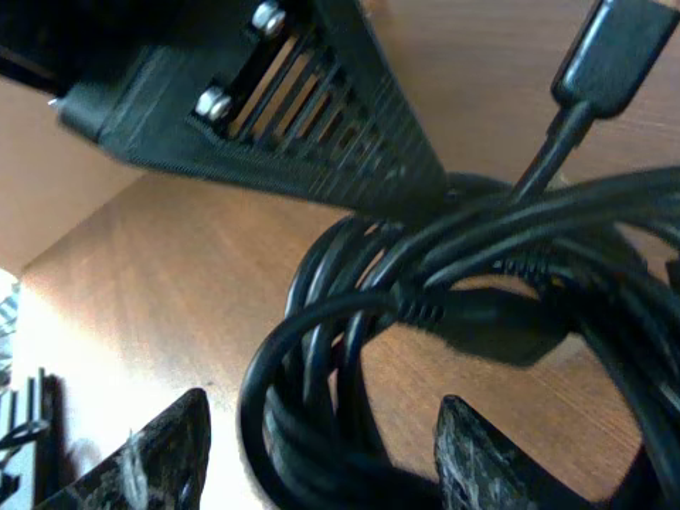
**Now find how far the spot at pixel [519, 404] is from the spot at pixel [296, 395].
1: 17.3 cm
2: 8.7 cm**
1

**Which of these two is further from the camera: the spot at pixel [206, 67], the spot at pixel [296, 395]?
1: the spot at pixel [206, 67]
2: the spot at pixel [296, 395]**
2

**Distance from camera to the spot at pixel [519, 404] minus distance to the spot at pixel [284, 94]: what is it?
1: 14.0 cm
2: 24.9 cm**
1

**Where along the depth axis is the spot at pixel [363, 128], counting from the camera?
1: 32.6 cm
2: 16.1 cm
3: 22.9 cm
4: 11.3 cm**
4

